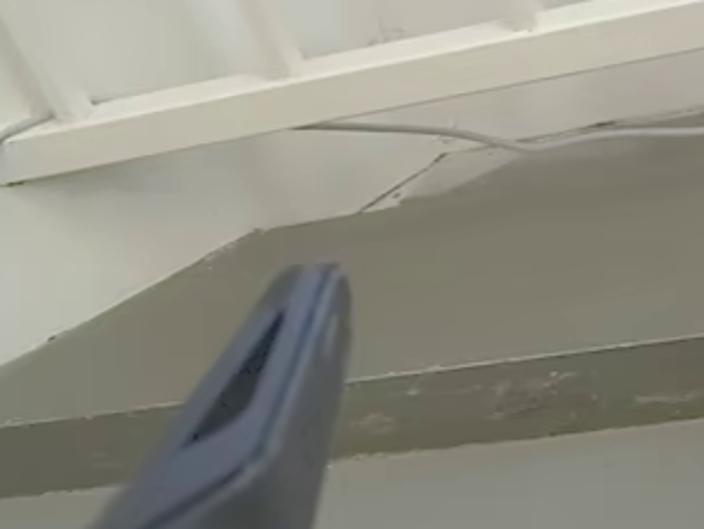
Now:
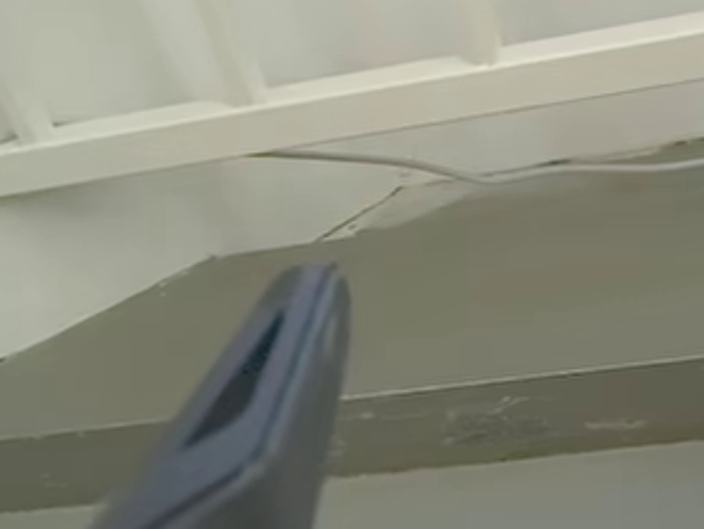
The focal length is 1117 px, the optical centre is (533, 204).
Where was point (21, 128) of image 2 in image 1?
[60, 108]
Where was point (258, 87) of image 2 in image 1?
[294, 60]
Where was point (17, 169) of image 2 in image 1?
[56, 150]
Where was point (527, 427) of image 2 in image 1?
[577, 402]
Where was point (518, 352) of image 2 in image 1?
[566, 326]
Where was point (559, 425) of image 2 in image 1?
[609, 399]
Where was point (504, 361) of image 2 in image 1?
[552, 335]
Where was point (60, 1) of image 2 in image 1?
out of view
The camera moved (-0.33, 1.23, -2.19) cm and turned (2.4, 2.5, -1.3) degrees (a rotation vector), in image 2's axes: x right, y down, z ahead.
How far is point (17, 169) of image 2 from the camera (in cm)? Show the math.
In image 1: (56, 150)
Lens distortion: small
Without the rotation = (56, 150) rotated by (-2.4, -2.5, 1.3) degrees = (-1, 185)
Disparity in x = -1 − 17 = -18 px
Pixels from centre = -1 − 533 = -534 px
Depth = (focal length × move right − pixels from centre × move ahead) ÷ disparity = (1117 × (-0.33) − (-534) × (-2.19)) ÷ (-18) = (-368.61 − 1169.46) ÷ (-18) = -1538.07 ÷ (-18) = 85.4 cm
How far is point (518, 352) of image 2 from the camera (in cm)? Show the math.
In image 1: (566, 326)
Lens distortion: small
Without the rotation = (566, 326) rotated by (-2.4, -2.5, 1.3) degrees = (514, 374)
Disparity in y = 374 − 352 = 22 px
Pixels from centre = 374 − 204 = 170 px
Depth = (focal length × move down − pixels from centre × move ahead) ÷ disparity = (1117 × 1.23 − 170 × (-2.19)) ÷ 22 = (1373.91 − (-372.3)) ÷ 22 = 1746.21 ÷ 22 = 79.4 cm
